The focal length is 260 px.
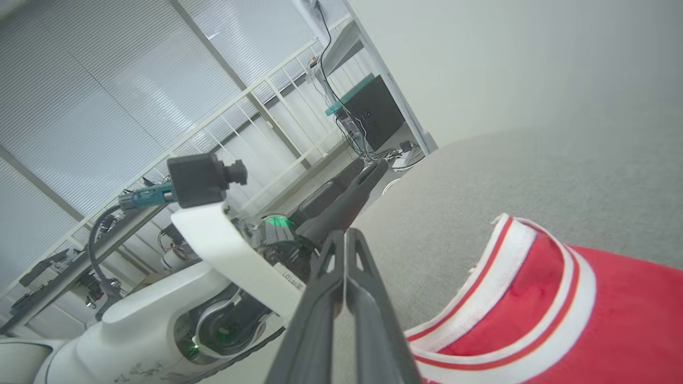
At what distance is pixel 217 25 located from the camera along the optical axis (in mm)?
2339

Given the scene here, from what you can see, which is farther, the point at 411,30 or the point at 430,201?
the point at 411,30

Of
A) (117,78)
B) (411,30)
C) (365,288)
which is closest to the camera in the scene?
(365,288)

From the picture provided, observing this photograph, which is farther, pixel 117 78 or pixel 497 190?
pixel 117 78

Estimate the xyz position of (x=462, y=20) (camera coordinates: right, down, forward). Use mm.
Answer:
(316, -498, 663)

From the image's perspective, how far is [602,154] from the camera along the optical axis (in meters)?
0.256

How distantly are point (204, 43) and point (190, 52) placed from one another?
0.149m

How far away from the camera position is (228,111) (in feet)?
8.339

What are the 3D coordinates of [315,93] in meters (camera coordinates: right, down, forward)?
(-0.266, -1.253, 2.758)

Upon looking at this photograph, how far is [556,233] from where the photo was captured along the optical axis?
0.219 metres

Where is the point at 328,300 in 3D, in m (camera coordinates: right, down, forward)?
(-0.003, 0.025, 0.074)

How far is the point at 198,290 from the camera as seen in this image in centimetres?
17.3

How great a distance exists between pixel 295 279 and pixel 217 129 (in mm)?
2792

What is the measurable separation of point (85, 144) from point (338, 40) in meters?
2.323

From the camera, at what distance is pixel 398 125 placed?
81.83 inches

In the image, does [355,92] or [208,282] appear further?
[355,92]

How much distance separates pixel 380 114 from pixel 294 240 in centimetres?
202.1

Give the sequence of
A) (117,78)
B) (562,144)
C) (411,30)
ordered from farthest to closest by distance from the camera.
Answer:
(117,78) → (411,30) → (562,144)

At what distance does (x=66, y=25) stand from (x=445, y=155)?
295.7 centimetres

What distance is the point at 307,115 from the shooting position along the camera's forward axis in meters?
2.809

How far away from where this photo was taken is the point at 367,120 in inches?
78.23

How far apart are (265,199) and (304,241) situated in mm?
2807

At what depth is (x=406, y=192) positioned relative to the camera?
1.613 ft
